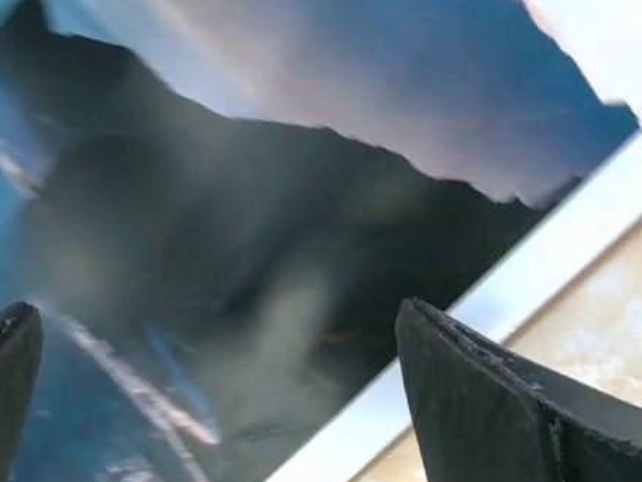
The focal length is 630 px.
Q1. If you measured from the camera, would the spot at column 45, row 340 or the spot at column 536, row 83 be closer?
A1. spot at column 536, row 83

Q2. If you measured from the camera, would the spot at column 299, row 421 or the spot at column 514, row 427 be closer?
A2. spot at column 514, row 427

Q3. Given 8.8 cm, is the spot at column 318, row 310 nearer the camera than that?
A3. No

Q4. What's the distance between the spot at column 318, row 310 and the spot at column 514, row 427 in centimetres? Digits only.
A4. 10.6

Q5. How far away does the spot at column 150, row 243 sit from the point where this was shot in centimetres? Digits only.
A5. 20.3

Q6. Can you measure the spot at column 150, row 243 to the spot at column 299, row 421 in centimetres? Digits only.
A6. 7.4

